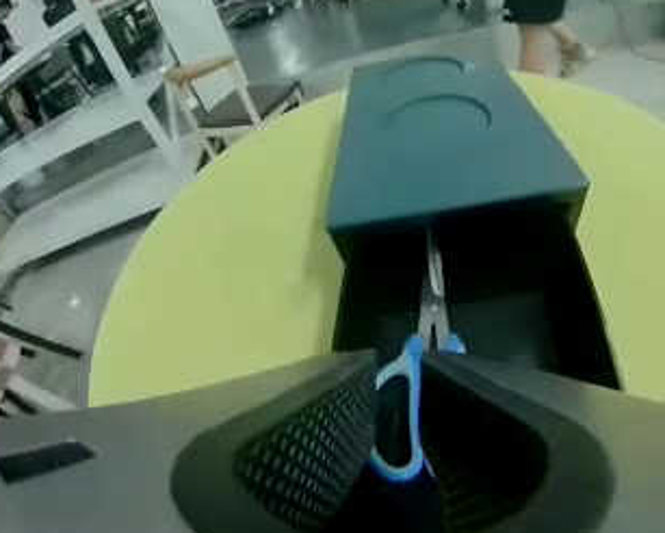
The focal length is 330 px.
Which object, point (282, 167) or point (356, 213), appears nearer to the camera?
point (356, 213)

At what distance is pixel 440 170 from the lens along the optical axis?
17.1 cm

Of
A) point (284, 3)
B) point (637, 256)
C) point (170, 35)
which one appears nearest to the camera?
point (637, 256)

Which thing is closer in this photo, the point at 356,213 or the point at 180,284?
the point at 356,213

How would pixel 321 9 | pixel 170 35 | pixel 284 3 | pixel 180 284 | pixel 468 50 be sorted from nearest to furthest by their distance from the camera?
1. pixel 180 284
2. pixel 170 35
3. pixel 468 50
4. pixel 321 9
5. pixel 284 3

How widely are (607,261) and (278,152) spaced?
0.339m

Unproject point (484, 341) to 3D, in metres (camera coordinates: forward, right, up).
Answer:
(0.197, 0.094, -0.051)

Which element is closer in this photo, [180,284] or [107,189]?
[180,284]

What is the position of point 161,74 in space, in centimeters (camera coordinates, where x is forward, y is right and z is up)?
(130.1, -83.6, 82.9)

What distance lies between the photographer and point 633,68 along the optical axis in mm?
1114

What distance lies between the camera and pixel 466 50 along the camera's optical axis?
54.60 inches

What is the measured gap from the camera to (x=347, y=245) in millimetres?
182

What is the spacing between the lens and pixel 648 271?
0.522ft

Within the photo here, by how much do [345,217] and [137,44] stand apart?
8.757ft

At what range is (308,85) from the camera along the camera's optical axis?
150.8 cm

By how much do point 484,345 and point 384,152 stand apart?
0.461 feet

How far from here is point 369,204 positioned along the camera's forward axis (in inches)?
6.89

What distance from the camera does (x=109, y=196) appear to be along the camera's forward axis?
1.554m

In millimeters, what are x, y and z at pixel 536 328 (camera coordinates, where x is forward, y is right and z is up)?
(185, 126, -45)

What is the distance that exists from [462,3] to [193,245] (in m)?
2.241

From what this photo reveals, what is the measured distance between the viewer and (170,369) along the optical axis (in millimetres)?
251

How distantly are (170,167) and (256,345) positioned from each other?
1550 mm

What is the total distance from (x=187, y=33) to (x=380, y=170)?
1549mm
